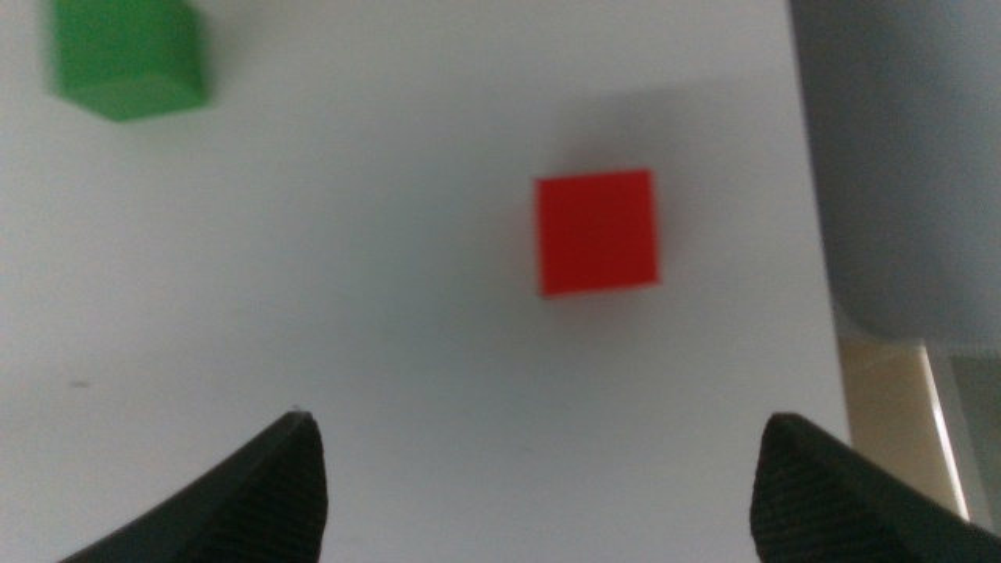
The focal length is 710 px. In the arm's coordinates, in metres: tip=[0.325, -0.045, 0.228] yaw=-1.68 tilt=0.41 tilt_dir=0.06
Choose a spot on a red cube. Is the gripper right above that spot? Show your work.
Red cube: pixel (596, 218)
Going straight down, the gripper lands at: (548, 370)
Offset right in the picture ≈ 0.020 m
Offset up in the picture ≈ 0.068 m
Picture right, in the arm's axes = (cos(yaw), sin(yaw)) = (cos(-1.68), sin(-1.68)) = (-0.109, -0.994)
Picture up, in the arm's axes = (-sin(yaw), cos(yaw)) = (0.994, -0.109)
Move = offset right * picture right + offset up * picture up = 0.020 * (-0.109, -0.994) + 0.068 * (0.994, -0.109) = (0.065, -0.027) m
New position = tip + move = (0.325, -0.045) + (0.065, -0.027) = (0.390, -0.072) m
Length of the move = sqrt(0.065^2 + (-0.027)^2) = 0.070 m
Lined up (within 0.02 m)? 0.070 >= 0.02, so no
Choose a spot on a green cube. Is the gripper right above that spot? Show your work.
Green cube: pixel (127, 41)
Going straight down, the gripper lands at: (548, 370)
Offset right in the picture ≈ -0.178 m
Offset up in the picture ≈ 0.141 m
Picture right, in the arm's axes = (cos(yaw), sin(yaw)) = (cos(-1.68), sin(-1.68)) = (-0.109, -0.994)
Picture up, in the arm's axes = (-sin(yaw), cos(yaw)) = (0.994, -0.109)
Move = offset right * picture right + offset up * picture up = -0.178 * (-0.109, -0.994) + 0.141 * (0.994, -0.109) = (0.160, 0.162) m
New position = tip + move = (0.325, -0.045) + (0.160, 0.162) = (0.485, 0.117) m
Length of the move = sqrt(0.160^2 + 0.162^2) = 0.228 m
Lined up (within 0.02 m)? 0.228 >= 0.02, so no
